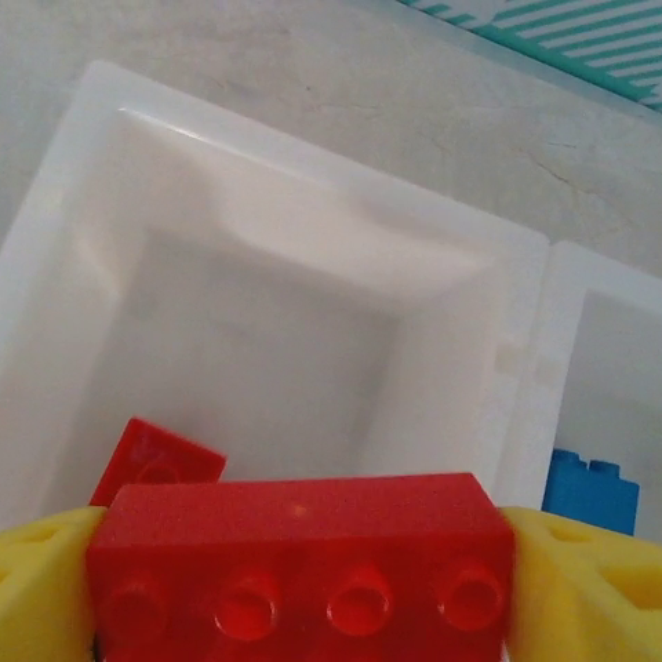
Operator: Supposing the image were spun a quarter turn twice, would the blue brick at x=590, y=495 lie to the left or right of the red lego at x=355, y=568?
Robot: Left.
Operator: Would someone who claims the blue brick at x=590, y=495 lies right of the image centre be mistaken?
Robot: No.
